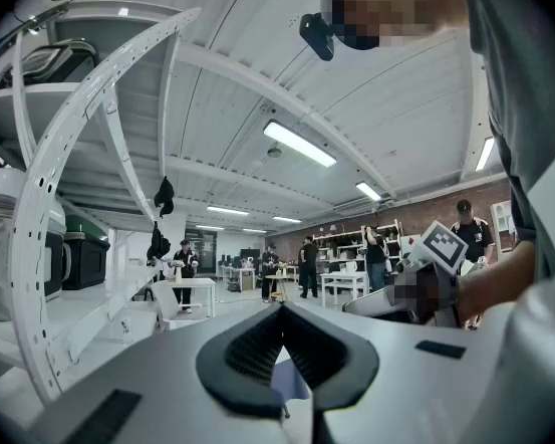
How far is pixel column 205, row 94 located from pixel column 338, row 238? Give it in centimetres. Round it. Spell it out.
four hundred eighty-four centimetres
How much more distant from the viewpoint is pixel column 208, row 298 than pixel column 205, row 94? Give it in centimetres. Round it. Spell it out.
one hundred twenty-two centimetres
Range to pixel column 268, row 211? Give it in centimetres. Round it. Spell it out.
five hundred nineteen centimetres
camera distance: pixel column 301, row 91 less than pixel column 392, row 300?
no
